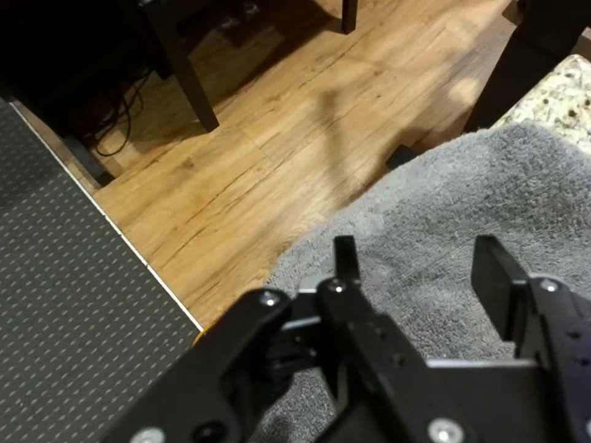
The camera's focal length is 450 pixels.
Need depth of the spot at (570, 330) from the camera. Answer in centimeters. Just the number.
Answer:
9.3
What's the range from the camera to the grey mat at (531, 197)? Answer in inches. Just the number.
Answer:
10.9
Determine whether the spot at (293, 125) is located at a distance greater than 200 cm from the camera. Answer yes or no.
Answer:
No.
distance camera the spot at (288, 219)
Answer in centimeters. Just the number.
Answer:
127.6
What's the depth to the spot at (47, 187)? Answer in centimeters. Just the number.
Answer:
133.6
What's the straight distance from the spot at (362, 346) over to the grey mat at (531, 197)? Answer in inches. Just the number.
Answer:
9.2
